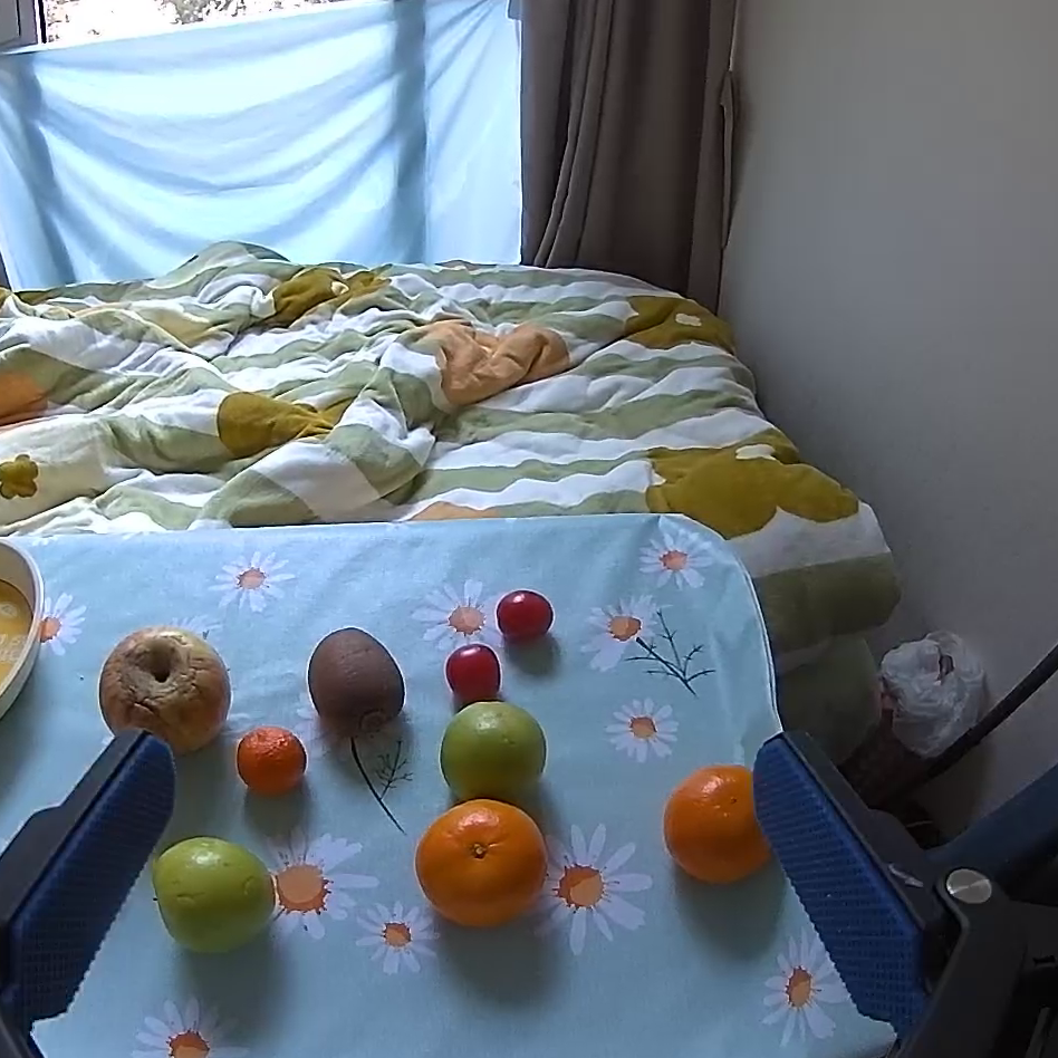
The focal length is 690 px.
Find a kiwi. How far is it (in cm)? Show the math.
Position in the image: (356, 680)
Endpoints: (315, 705), (391, 657)
Span in the image = √((391 − 315)² + (705 − 657)²) = 90 px
Actual span ≈ 4.8 cm
Distance from the camera = focal length × actual span / span in the image = 690 × 4.8 / 90 = 36.8 cm
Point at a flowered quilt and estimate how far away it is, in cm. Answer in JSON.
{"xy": [201, 397], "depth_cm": 86.8}
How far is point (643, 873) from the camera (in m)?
0.302
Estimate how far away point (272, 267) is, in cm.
126.9
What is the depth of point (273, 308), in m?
1.160
